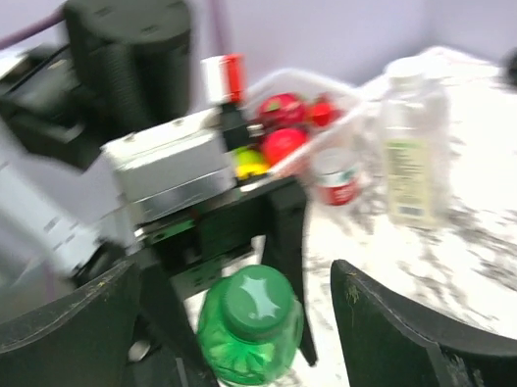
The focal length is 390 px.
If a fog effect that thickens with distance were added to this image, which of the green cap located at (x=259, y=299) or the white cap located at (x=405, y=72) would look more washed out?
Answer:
the white cap
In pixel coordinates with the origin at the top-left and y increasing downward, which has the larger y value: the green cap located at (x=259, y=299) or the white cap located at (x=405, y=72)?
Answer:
the green cap
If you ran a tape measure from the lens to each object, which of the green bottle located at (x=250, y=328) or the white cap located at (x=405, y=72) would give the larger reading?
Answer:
the white cap
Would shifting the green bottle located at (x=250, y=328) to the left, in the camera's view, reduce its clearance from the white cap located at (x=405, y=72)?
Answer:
no
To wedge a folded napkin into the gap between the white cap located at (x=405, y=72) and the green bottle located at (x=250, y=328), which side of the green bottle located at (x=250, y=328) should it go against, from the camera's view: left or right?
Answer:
right
